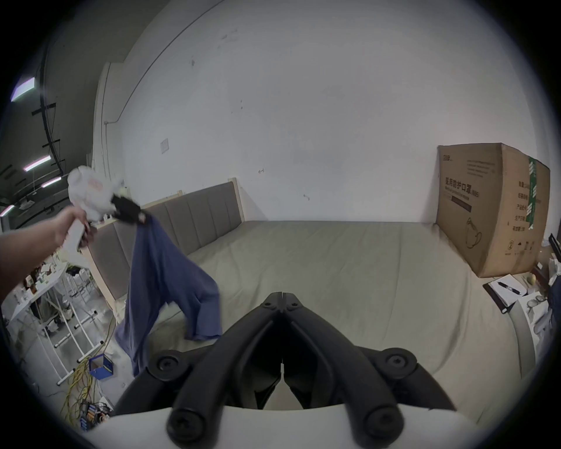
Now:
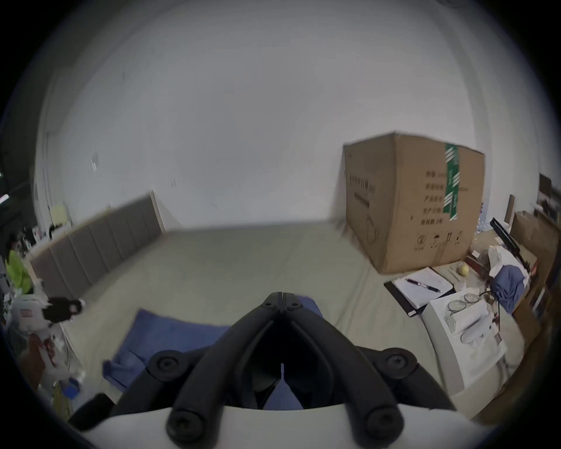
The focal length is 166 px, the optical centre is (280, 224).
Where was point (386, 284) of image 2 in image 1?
[484, 285]
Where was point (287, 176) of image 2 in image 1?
[387, 173]
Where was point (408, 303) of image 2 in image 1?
[501, 302]
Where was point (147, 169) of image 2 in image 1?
[229, 156]
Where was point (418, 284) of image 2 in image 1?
[506, 287]
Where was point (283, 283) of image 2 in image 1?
[406, 280]
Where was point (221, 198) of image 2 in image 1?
[315, 191]
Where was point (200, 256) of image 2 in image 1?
[303, 248]
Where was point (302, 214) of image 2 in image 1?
[397, 214]
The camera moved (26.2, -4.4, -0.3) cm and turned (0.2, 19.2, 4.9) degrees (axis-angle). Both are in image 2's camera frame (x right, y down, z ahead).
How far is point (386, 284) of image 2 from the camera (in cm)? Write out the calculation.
In image 1: (484, 285)
Lens distortion: too large to triangulate
Estimated depth ~ 47.2 cm
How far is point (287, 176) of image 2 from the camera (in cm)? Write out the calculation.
In image 1: (387, 173)
Lens distortion: too large to triangulate
Estimated depth ~ 102.5 cm
